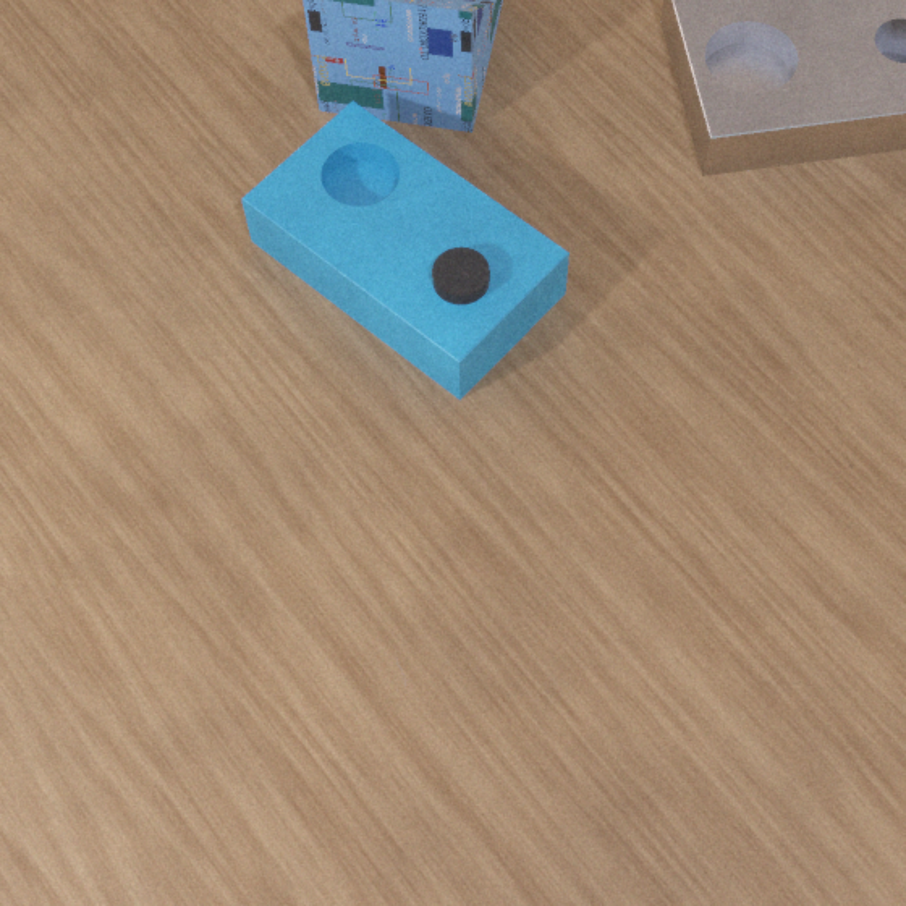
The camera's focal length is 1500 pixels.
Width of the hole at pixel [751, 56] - 1.4 in
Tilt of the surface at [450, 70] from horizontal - 90°
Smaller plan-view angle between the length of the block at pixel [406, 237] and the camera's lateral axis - 41°
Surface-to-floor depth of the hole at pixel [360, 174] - 0.4 in
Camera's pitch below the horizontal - 63°
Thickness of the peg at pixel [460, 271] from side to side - 0.8 in
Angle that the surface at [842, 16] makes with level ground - 0°
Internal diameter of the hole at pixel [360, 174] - 1.2 in
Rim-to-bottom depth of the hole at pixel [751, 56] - 0.5 in
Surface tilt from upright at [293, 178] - 90°
